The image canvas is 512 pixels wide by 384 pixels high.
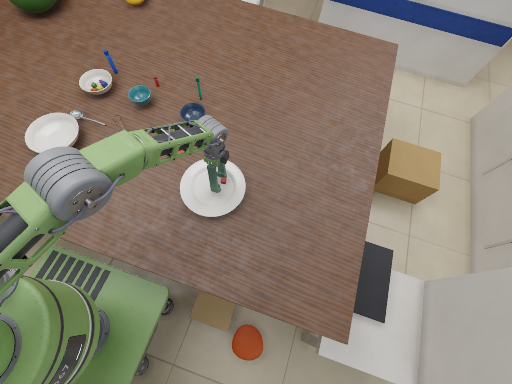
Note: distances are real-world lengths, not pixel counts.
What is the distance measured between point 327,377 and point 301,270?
94.0 cm

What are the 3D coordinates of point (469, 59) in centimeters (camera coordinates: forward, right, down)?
(224.5, 179.1, -111.2)

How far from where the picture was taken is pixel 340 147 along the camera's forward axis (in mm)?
1201

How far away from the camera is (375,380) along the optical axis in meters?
1.500

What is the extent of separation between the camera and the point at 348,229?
1.047 metres

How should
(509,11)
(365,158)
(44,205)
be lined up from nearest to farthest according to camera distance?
(44,205) < (365,158) < (509,11)

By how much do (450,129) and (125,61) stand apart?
8.132 ft

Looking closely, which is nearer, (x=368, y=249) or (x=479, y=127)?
(x=368, y=249)

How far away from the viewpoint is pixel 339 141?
1214mm

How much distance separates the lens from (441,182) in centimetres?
204.7

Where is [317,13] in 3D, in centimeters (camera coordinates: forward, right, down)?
(277.7, 63.8, -185.2)

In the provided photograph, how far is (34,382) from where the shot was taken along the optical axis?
0.601 meters

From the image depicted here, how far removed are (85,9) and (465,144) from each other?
111.39 inches

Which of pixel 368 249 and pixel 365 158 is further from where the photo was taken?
pixel 368 249

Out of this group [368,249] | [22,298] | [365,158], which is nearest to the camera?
[22,298]

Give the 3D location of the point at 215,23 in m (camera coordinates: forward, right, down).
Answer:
(1.483, -0.224, -0.934)

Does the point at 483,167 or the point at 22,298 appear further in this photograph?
the point at 483,167

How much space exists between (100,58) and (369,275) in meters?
1.678

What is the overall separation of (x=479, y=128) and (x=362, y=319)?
1969 mm

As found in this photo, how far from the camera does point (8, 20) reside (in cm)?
139.2

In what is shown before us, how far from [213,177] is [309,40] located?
1.044m

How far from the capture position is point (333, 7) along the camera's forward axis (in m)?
2.237

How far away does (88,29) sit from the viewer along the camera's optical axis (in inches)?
55.21
